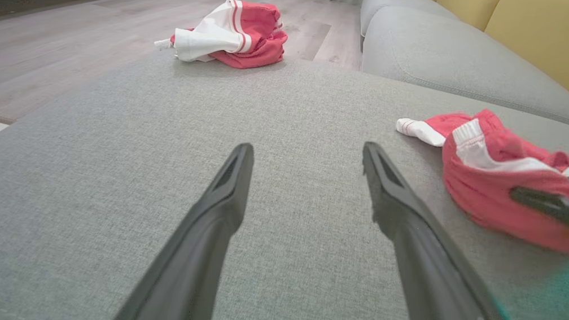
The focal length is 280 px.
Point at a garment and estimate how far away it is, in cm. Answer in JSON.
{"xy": [237, 36], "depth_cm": 38.5}
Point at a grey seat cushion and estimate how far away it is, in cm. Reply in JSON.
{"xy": [428, 51], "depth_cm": 76.3}
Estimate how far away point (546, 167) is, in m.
0.178
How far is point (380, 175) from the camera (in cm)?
8.6
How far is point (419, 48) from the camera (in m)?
0.780
